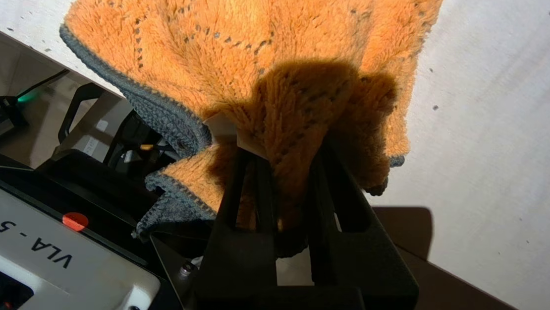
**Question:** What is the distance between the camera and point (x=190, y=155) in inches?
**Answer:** 5.1 inches

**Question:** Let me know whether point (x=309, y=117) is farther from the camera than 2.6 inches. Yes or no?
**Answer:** yes

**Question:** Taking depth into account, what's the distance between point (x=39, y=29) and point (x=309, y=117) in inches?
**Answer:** 5.0 inches

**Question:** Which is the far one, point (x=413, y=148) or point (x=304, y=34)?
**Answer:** point (x=413, y=148)

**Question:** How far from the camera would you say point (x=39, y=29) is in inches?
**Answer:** 5.4 inches

